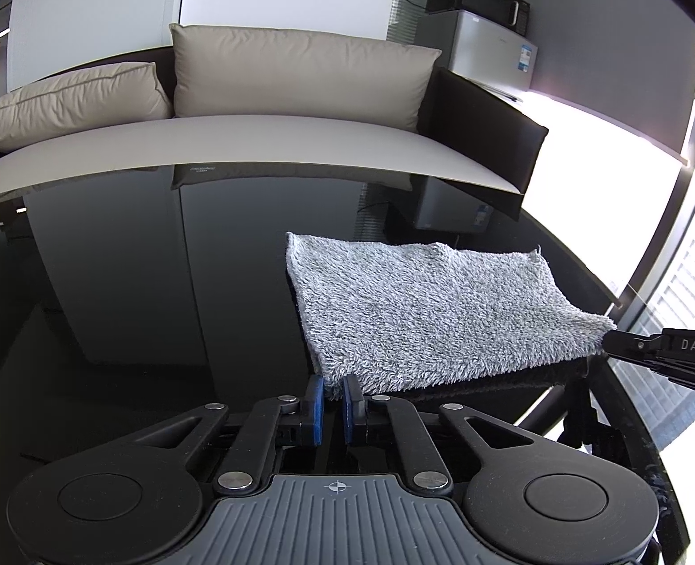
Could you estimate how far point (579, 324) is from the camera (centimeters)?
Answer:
23.7 cm from the camera.
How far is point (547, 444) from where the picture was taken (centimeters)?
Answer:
Approximately 6.6 cm.
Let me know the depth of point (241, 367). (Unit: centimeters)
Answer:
I'd say 17.9 cm.
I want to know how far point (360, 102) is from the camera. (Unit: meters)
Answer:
Point (360, 102) sits about 1.045 m away.
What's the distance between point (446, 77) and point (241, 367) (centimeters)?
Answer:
Somewhere around 133.1 cm.
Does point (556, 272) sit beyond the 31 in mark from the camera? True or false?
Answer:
False
